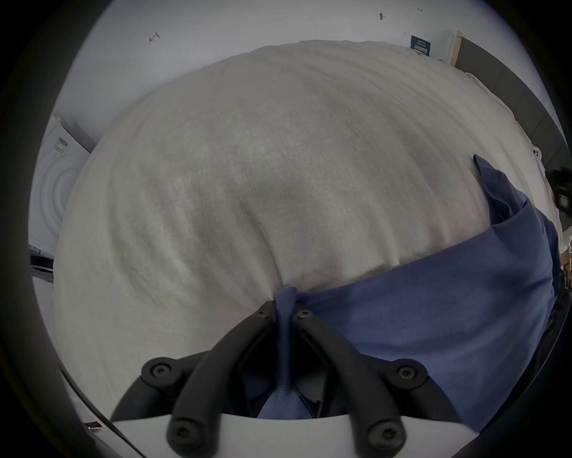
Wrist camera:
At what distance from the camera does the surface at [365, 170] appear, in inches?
4.4 in
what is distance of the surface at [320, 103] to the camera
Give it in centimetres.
14.8 cm
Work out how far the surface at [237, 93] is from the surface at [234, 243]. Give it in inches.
8.6 in
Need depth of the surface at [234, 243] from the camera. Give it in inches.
4.1 in
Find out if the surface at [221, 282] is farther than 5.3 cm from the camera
yes
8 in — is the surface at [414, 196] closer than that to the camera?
yes
